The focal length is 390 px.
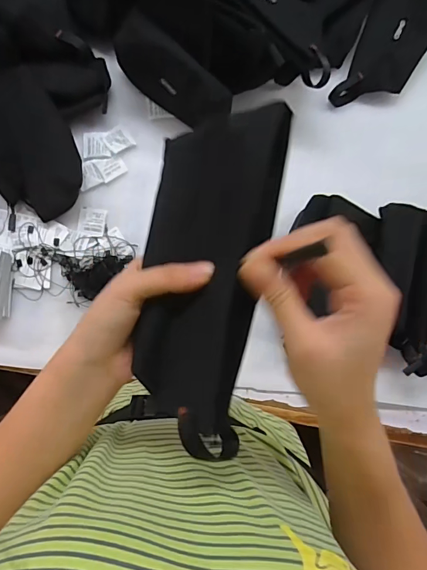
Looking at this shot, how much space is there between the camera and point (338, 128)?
2.070 feet

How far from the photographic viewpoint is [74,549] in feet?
0.59

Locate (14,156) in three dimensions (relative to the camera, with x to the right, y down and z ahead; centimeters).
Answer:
(-27.4, -17.2, 55.1)

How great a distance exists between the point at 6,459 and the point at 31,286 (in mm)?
335

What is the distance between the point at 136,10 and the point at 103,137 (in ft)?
0.51

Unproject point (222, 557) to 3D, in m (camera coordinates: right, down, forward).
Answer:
(0.005, 0.154, 0.203)

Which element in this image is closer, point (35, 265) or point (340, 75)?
point (35, 265)

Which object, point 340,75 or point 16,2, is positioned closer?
point 16,2

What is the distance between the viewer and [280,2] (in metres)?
0.57

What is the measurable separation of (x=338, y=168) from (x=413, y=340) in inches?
10.71

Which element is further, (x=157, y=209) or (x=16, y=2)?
(x=16, y=2)

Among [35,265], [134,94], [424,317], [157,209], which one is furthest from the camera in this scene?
[134,94]

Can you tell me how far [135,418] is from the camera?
1.224ft

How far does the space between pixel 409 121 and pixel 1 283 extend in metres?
0.63

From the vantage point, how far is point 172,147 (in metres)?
0.26

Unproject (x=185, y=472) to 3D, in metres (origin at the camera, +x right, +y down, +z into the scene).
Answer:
(-0.021, 0.141, 0.278)

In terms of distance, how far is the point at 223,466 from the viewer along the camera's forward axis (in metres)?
0.29

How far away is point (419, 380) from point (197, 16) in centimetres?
55.3

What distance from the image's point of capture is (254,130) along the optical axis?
0.23 m

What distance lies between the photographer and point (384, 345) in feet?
0.75

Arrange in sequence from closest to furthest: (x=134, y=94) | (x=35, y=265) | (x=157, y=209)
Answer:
1. (x=157, y=209)
2. (x=35, y=265)
3. (x=134, y=94)

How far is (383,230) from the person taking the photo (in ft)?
1.72

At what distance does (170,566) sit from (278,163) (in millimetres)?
229
